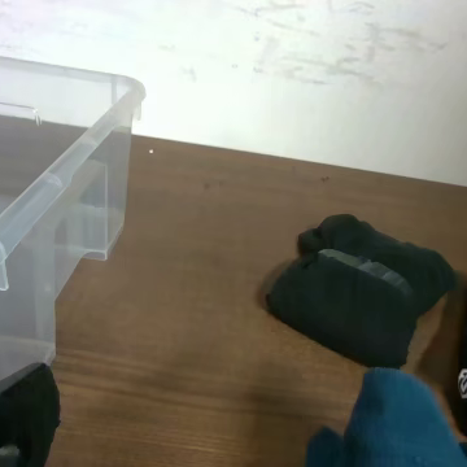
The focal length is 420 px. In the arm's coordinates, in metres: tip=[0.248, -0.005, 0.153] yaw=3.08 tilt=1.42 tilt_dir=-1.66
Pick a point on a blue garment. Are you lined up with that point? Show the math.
Blue garment: pixel (404, 422)
Going straight down, the gripper lands: below the image
Offset right in the image ~ 0.066 m
Offset up in the image ~ 0.034 m
Image right, in the arm's axes = (cos(yaw), sin(yaw)) = (cos(3.08), sin(3.08)) = (-0.998, 0.062)
Image up, in the arm's axes = (-sin(yaw), cos(yaw)) = (-0.062, -0.998)
Move = offset right * image right + offset up * image up = 0.066 * (-0.998, 0.062) + 0.034 * (-0.062, -0.998) = (-0.068, -0.030) m
New position = tip + move = (0.248, -0.005) + (-0.068, -0.030) = (0.180, -0.035) m
Distance to move = sqrt((-0.068)**2 + (-0.030)**2) = 0.074 m
Lined up (within 0.02 m)? 0.074 >= 0.02, so no
